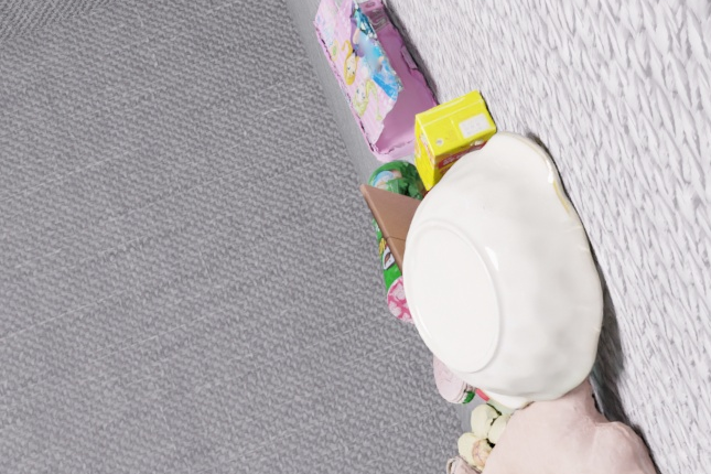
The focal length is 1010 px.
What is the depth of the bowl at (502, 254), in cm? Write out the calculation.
Edge pixels: (506, 133), (506, 407)
Actual size across the line of sight ≈ 19.5 cm
Apparent size = 407 − 133 = 274 px
Depth = focal length × actual size ÷ apparent size = 1010 × 19.5 ÷ 274 = 71.9 cm
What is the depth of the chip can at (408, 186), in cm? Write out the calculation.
Edge pixels: (388, 161), (411, 322)
Actual size across the line of sight ≈ 18.2 cm
Apparent size = √((411 − 388)² + (322 − 161)²) = 163 px
Depth = focal length × actual size ÷ apparent size = 1010 × 18.2 ÷ 163 = 112.8 cm
